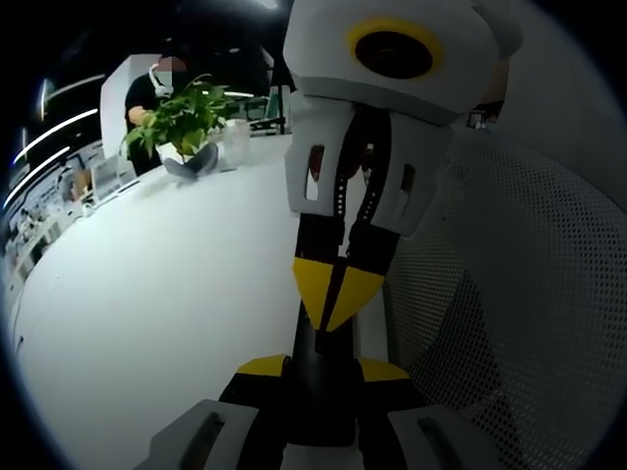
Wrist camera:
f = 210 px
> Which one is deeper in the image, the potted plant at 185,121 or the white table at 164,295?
potted plant
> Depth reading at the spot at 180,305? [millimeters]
158
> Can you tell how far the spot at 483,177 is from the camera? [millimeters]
138
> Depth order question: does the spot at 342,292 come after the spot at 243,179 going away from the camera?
no
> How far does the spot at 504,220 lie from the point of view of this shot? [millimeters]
110
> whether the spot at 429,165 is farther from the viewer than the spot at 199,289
no
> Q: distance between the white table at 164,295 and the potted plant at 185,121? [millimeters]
535
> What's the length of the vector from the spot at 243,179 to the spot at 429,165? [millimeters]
455
